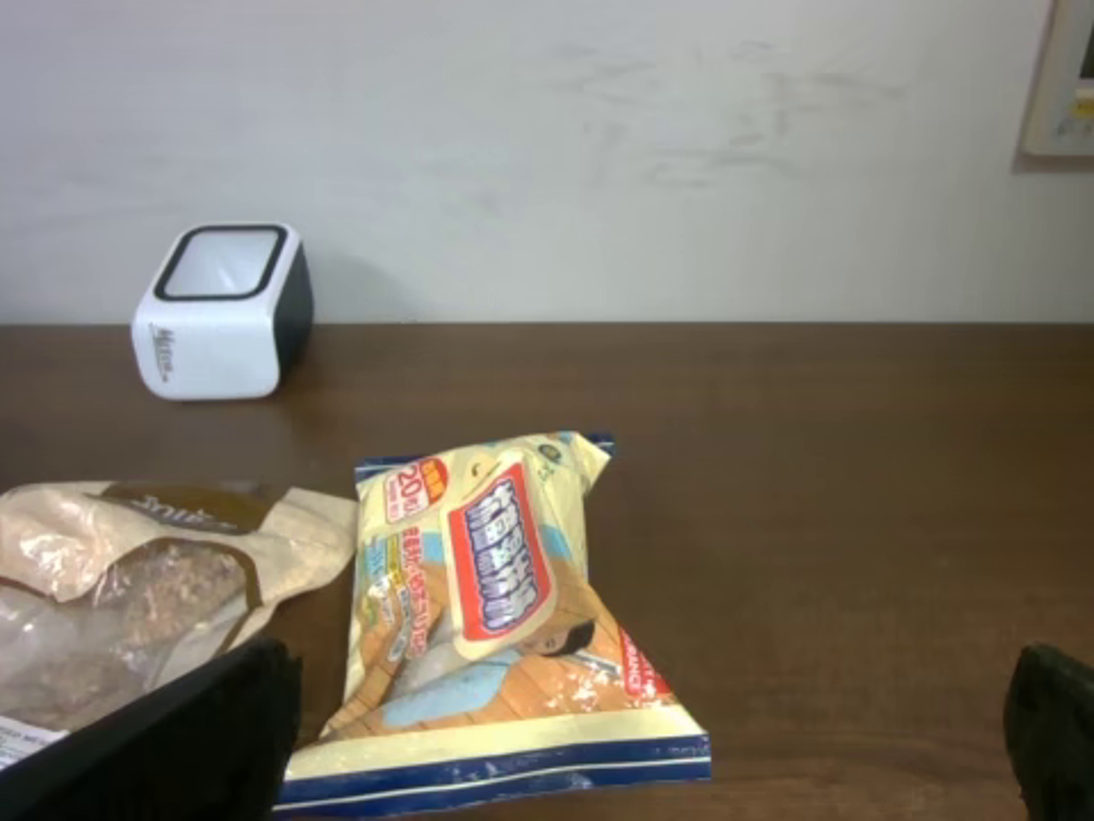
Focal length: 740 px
If the image were rotated by two quarter turns, would the white barcode scanner sit on the right or left?
A) left B) right
-> B) right
Imagine arms parked at each side of the frame. Which arm, left or right, would need to stretch more to reach the white barcode scanner?
A) right B) left
-> A) right
